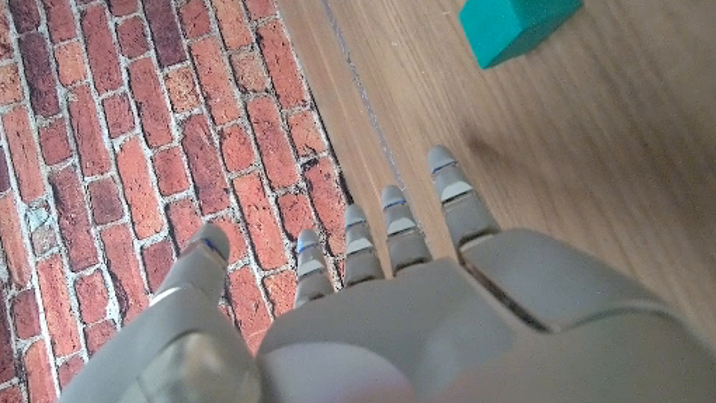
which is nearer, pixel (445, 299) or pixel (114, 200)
pixel (445, 299)

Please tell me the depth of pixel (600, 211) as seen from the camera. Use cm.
approximately 14.5 cm

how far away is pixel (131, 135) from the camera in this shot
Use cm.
approximately 57.2 cm

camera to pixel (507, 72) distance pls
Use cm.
approximately 16.4 cm

